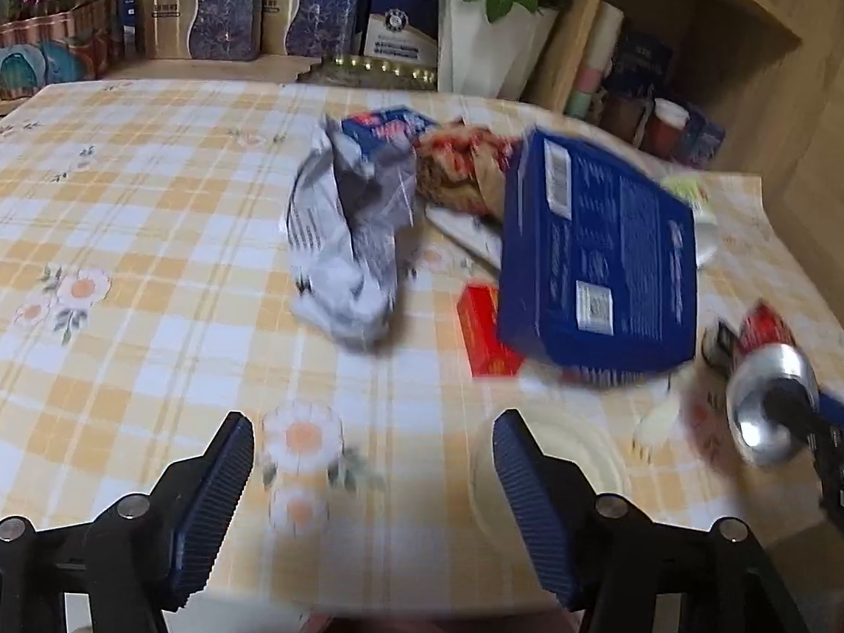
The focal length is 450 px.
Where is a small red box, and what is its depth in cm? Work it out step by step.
Pixel: (484, 333)
Edges: (476, 282), (499, 377)
Span in the image = √((499 - 476)² + (377 - 282)²) = 98 px
Actual span ≈ 5.8 cm
Distance = focal length · actual span / span in the image = 450 · 5.8 / 98 = 26.6 cm
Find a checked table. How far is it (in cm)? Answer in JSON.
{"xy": [79, 193], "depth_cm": 31.9}
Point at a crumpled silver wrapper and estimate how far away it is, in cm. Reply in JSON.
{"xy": [348, 245], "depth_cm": 24.1}
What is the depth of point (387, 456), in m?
0.210
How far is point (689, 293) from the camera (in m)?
0.249
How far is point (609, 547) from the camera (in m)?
0.061
